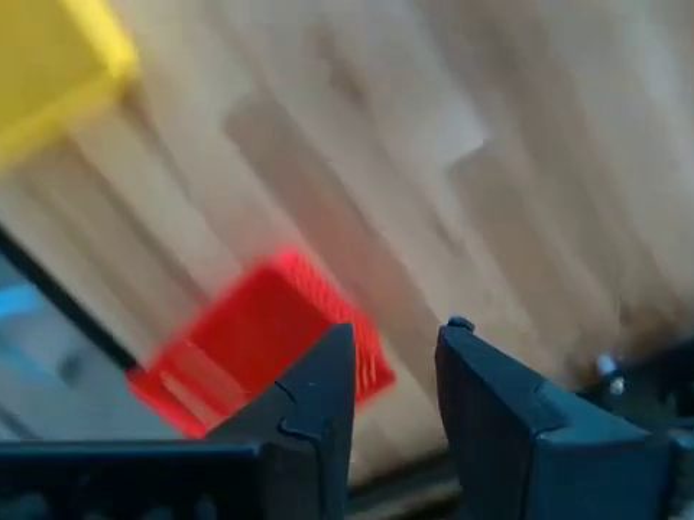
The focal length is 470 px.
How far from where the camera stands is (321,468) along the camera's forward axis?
0.058m

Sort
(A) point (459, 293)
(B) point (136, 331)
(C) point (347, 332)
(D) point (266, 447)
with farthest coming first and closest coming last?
(B) point (136, 331) > (A) point (459, 293) > (C) point (347, 332) > (D) point (266, 447)

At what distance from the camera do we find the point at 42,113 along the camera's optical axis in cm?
29.6

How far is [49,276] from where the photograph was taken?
0.359 m

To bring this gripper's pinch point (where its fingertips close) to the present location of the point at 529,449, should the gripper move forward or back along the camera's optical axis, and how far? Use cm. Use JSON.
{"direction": "back", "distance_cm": 4.8}

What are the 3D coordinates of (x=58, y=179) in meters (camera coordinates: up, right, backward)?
(0.056, -0.200, -0.324)

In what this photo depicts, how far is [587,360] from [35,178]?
0.414 metres

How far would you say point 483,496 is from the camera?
7.7cm

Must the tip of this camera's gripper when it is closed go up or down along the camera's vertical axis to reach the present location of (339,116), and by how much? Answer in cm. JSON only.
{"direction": "up", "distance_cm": 10.7}

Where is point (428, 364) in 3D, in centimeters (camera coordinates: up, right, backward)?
(-7.9, 6.2, -35.3)

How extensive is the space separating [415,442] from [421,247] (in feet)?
0.573

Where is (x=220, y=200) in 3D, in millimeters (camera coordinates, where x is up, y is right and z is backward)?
(40, -85, -317)

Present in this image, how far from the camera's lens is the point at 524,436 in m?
0.063

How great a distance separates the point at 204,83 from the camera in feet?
0.941

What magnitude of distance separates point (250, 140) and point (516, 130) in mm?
164

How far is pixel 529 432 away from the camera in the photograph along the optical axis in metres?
0.061

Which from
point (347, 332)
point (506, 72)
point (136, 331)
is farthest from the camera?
point (136, 331)

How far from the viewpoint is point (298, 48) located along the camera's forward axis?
0.895 feet

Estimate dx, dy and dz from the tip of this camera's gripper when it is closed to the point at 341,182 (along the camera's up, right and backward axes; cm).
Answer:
(6.9, -1.5, -19.4)

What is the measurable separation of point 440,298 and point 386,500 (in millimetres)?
208

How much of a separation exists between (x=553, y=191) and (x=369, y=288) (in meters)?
0.135

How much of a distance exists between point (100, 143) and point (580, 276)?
33.2 cm

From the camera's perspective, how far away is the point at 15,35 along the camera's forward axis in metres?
0.286

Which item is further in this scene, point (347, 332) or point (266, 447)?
point (347, 332)

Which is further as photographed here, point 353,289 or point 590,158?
point 353,289

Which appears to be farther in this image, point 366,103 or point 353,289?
point 353,289

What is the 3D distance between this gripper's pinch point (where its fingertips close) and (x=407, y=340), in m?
0.242
